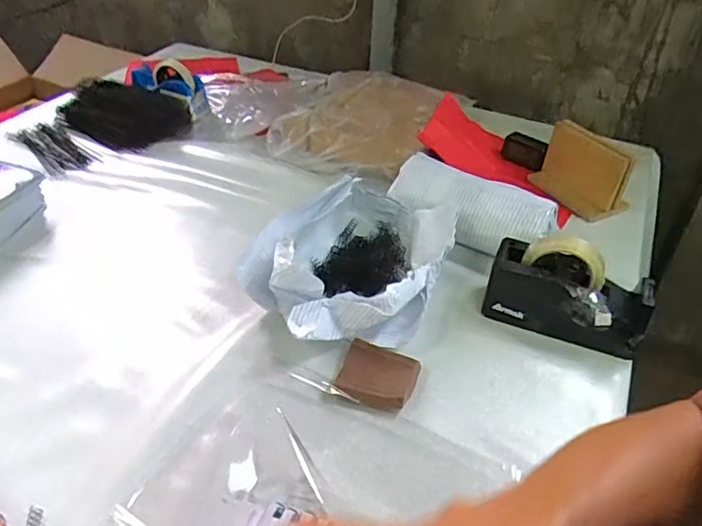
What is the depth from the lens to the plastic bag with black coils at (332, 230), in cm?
78.4
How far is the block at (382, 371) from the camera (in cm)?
67.6
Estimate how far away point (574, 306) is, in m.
0.697
